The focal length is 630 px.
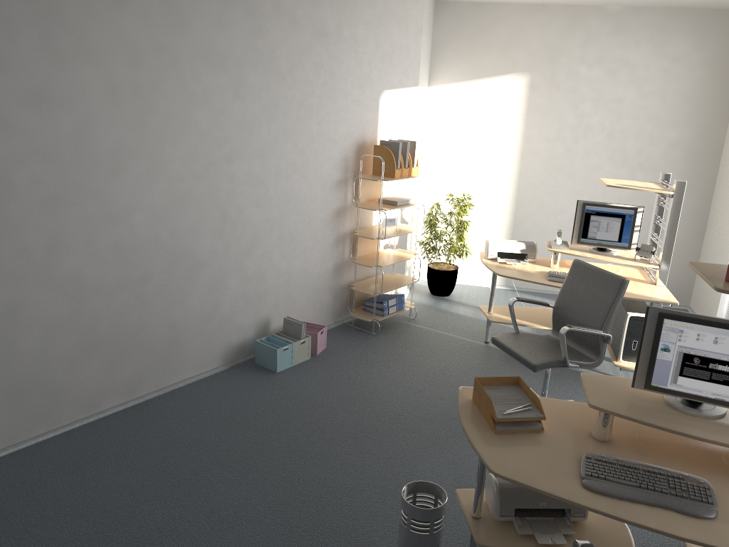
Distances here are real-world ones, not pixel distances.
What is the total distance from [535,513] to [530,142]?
4644 millimetres

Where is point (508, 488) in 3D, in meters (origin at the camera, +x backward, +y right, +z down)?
(-2.85, 0.65, 0.97)

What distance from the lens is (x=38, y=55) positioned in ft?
10.9

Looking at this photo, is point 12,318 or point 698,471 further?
point 12,318

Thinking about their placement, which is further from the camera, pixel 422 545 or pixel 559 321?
pixel 559 321

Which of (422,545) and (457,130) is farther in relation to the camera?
(457,130)

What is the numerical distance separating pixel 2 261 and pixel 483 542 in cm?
283

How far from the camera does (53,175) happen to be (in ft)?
11.5

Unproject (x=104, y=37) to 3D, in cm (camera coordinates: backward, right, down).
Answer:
(-356, -147, -133)

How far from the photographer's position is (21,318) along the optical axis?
11.6ft

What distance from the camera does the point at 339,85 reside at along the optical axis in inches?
203

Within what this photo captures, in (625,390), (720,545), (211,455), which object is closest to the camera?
(720,545)

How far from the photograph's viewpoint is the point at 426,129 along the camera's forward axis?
687cm

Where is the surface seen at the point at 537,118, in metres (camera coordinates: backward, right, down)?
(-6.60, 1.81, -1.62)

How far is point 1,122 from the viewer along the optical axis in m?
3.24

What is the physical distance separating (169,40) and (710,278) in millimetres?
3253

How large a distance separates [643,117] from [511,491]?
488 centimetres

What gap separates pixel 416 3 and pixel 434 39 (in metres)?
0.94

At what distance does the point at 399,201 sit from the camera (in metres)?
5.52

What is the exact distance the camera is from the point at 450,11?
21.3 feet

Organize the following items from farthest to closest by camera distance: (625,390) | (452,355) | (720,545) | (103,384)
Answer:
(452,355) > (103,384) > (625,390) > (720,545)

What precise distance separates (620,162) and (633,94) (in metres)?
0.68

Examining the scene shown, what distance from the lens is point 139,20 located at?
12.1ft
